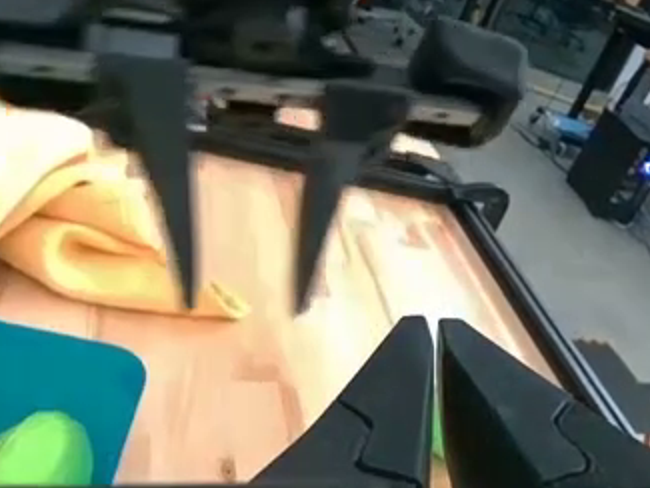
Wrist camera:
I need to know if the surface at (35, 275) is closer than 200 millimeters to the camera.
no
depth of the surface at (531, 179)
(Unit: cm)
about 352 centimeters
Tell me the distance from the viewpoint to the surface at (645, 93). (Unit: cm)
about 356 centimeters
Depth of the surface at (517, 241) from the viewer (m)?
about 2.79 meters
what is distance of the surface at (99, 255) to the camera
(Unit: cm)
about 43 centimeters
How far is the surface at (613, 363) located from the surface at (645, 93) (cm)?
about 203 centimeters
